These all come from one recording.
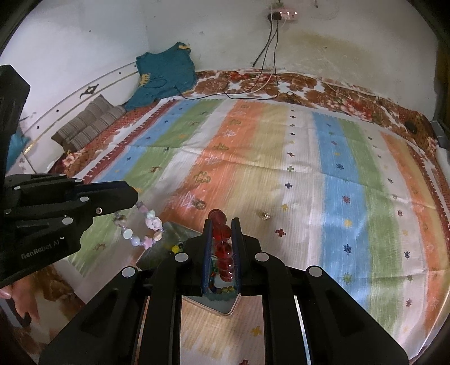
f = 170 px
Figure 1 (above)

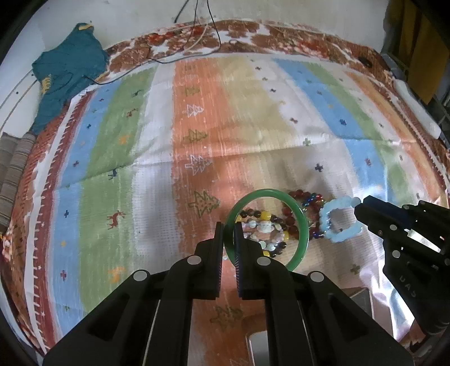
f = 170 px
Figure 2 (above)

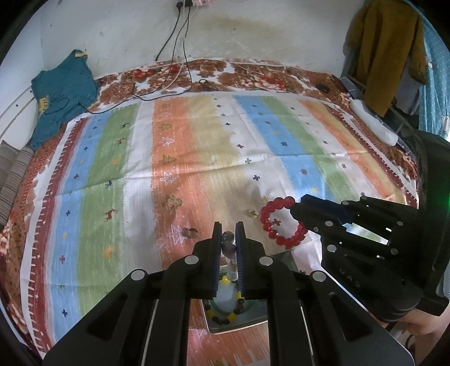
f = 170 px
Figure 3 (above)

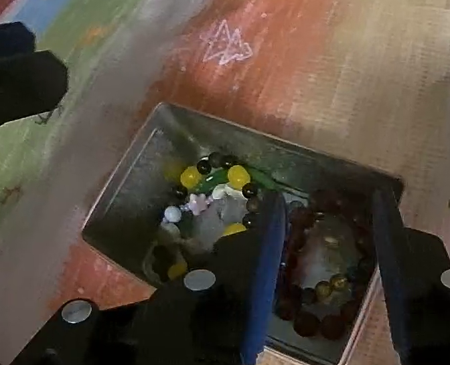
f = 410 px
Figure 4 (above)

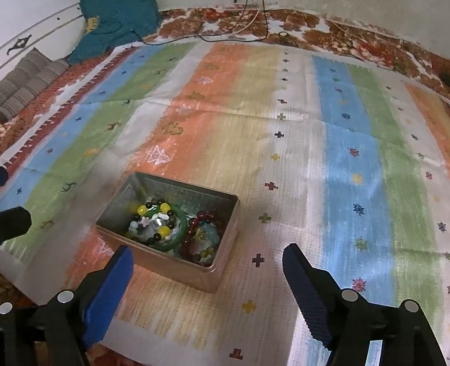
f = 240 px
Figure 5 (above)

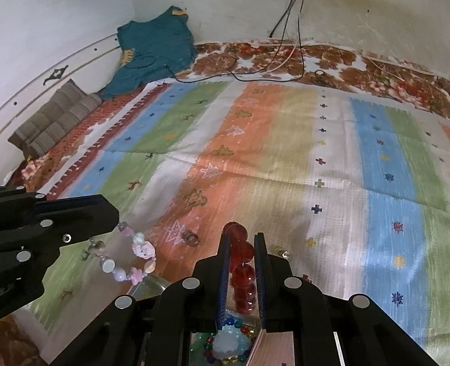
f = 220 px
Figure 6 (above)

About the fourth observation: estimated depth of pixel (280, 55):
0.282 metres
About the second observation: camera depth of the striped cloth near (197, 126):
0.293 metres
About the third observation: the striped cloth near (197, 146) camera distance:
0.434 metres
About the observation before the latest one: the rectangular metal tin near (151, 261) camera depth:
0.224 metres
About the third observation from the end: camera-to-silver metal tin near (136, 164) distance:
0.222 metres
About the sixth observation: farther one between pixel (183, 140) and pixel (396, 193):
pixel (183, 140)
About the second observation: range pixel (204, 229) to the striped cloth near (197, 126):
0.180 metres
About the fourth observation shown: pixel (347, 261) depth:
0.214 metres
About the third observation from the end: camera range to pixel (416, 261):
0.085 metres
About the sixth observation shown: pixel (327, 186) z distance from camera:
0.332 metres
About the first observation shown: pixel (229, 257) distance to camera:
0.121 metres
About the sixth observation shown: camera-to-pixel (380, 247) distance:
0.243 metres
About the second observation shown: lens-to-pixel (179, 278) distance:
0.063 metres
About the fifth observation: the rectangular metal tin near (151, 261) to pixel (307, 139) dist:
0.315 metres
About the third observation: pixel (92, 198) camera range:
0.299 metres
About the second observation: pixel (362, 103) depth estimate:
0.376 metres
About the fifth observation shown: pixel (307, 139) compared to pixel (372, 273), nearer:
pixel (372, 273)
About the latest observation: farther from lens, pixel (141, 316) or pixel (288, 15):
pixel (288, 15)
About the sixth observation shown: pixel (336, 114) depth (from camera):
0.481 metres
